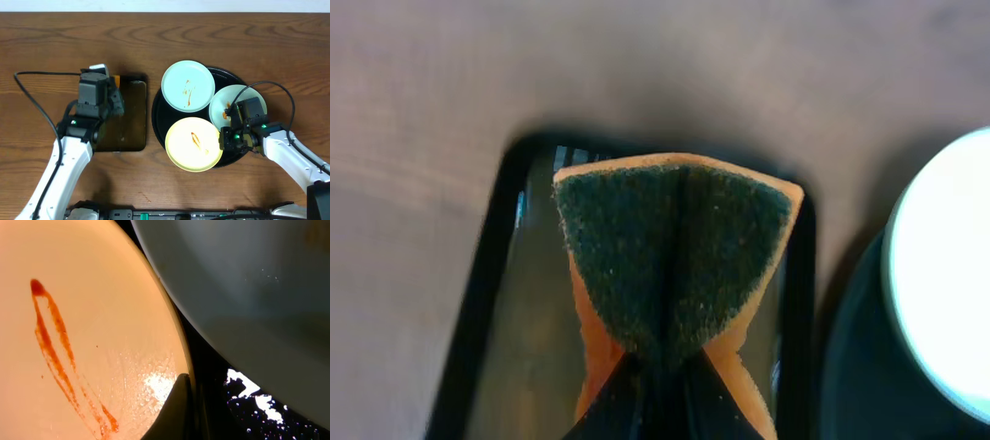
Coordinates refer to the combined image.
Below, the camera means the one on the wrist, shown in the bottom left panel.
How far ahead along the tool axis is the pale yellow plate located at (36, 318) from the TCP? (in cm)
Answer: 4.4 cm
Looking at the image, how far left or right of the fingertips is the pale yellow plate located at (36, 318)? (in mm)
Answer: 81 mm left
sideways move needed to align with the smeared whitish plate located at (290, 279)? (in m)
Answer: 0.032 m right
